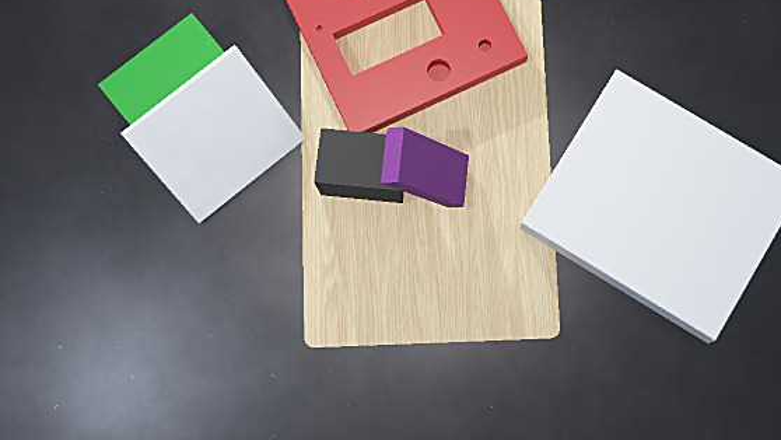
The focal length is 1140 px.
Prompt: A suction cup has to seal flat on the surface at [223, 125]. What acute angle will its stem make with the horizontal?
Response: 51 degrees.

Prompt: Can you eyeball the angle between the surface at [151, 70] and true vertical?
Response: 90 degrees.

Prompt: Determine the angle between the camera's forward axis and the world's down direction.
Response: 11 degrees.

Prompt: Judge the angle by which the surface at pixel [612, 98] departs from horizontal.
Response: 0 degrees.

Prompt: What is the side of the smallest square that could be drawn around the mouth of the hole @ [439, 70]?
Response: 2 cm.

